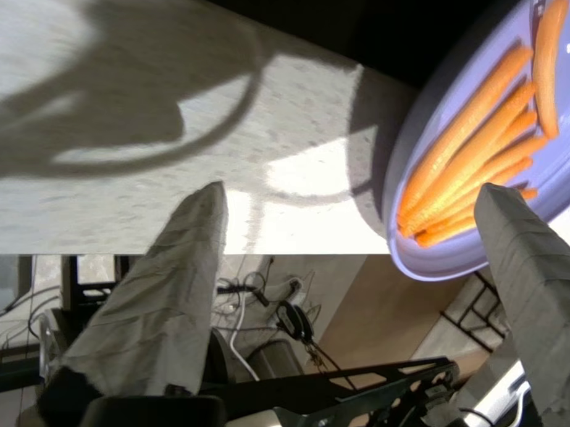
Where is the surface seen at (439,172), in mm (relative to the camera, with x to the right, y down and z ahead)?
(78, -21, 198)

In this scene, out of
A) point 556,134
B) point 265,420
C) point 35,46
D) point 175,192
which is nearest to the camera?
point 35,46

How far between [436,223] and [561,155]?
0.11m

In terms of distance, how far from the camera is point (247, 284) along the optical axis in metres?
1.48

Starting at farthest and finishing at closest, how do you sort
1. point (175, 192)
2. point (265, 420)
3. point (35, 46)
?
point (265, 420) → point (175, 192) → point (35, 46)

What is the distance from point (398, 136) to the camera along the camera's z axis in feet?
0.62

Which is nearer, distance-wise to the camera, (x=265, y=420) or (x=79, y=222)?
(x=79, y=222)

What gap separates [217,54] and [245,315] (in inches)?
59.80

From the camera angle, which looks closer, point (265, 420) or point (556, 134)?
point (556, 134)

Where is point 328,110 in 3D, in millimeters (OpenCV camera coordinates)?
(18, -42, 163)

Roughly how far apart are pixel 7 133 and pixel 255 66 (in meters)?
0.08

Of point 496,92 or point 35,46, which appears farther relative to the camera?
point 496,92

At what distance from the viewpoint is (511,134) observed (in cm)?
20.2

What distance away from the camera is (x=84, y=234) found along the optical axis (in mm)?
152

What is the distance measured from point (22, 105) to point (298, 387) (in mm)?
407

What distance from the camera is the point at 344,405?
1.465 ft

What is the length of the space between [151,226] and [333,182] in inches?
3.24

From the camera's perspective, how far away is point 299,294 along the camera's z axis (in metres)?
1.65

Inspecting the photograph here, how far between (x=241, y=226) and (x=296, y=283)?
144.2 cm

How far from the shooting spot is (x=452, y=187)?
20.7cm

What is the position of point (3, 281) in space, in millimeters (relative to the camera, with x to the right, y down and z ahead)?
(-536, 130, 808)

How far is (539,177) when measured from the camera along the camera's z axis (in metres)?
0.26

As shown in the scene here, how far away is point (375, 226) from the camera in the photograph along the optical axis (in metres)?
0.22
